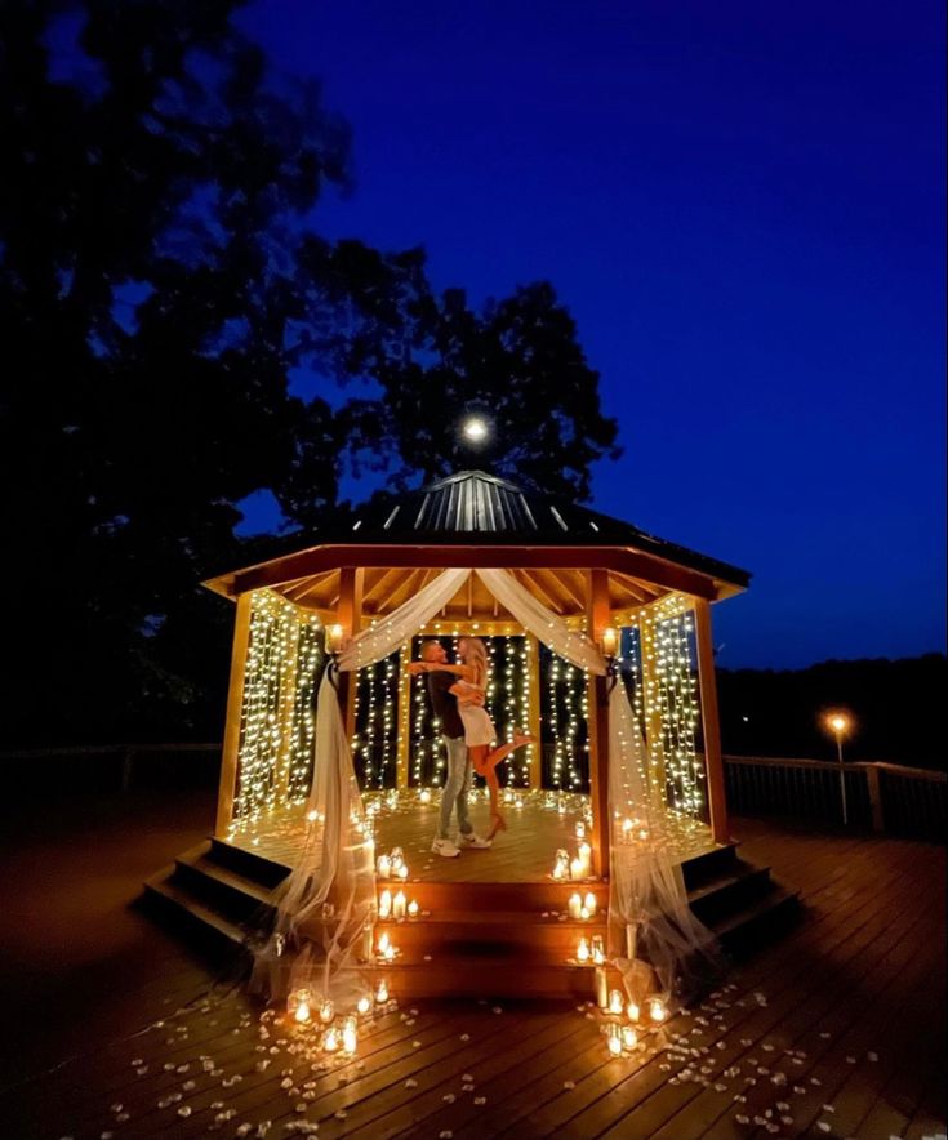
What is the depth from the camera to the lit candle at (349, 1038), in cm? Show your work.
Edges: (349, 1016), (349, 1054)
True size across the line of sight ~ 20.0 cm
Apparent size = 1054 - 1016 = 38 px
Focal length ~ 600 px
Depth = focal length * true size / apparent size = 600 * 20.0 / 38 = 315.8 cm
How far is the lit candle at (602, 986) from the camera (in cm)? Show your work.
Edges: (601, 966), (603, 1011)
True size across the line of sight ~ 27.5 cm
Apparent size = sqrt((603 - 601)**2 + (1011 - 966)**2) = 45 px
Depth = focal length * true size / apparent size = 600 * 27.5 / 45 = 366.7 cm
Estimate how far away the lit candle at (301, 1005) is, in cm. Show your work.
Edges: (301, 989), (301, 1024)
True size across the line of sight ~ 19.8 cm
Apparent size = 1024 - 989 = 35 px
Depth = focal length * true size / apparent size = 600 * 19.8 / 35 = 339.4 cm
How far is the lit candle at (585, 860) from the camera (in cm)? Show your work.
Edges: (584, 842), (584, 878)
True size across the line of sight ~ 27.1 cm
Apparent size = 878 - 842 = 36 px
Depth = focal length * true size / apparent size = 600 * 27.1 / 36 = 451.7 cm
